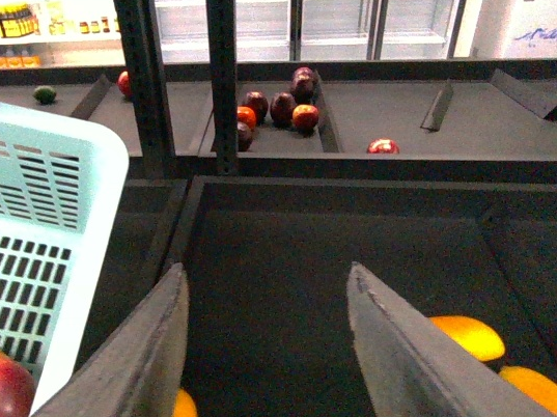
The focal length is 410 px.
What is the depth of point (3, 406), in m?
0.34
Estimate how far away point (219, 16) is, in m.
0.72
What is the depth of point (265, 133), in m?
1.10
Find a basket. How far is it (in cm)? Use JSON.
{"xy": [7, 192], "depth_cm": 41.6}
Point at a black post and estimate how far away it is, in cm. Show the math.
Location: (221, 53)
Edge pixels: (210, 52), (236, 51)
Apparent span = √((236 − 210)² + (52 − 51)²) = 26 px
Physical span ≈ 4.7 cm
Distance = focal length × physical span / apparent span = 410 × 4.7 / 26 = 74.1 cm
